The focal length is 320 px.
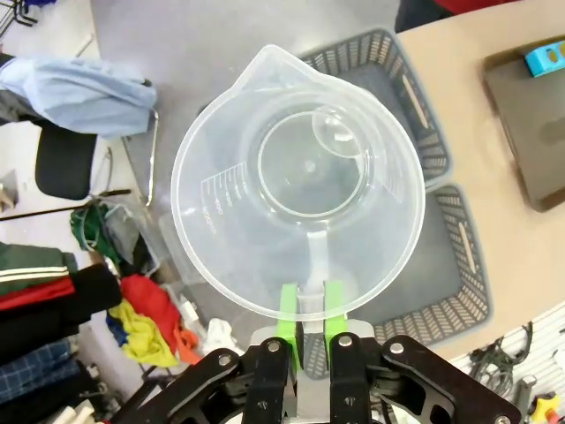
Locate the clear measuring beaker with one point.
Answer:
(300, 185)

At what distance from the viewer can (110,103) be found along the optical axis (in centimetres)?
115.4

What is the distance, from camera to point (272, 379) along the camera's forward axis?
0.090 m

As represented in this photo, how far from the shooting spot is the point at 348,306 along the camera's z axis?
0.123 meters

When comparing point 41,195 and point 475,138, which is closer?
point 475,138

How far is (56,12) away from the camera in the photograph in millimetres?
1629

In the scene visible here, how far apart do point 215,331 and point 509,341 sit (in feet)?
4.389

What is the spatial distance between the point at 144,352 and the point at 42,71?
4.392 ft

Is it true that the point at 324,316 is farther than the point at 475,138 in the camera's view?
No

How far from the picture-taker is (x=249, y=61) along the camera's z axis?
4.631 feet

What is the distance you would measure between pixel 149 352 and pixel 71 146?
1.062 meters

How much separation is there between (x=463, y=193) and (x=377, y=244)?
0.300 meters

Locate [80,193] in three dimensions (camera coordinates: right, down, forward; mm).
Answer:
(-907, -105, 1218)

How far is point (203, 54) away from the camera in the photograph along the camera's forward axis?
1452 millimetres

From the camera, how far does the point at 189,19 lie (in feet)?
4.729

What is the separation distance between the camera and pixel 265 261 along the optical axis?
6.24 inches

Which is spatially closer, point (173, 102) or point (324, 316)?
point (324, 316)

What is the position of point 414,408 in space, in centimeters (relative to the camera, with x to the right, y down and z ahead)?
(4.5, 6.6, 9.2)
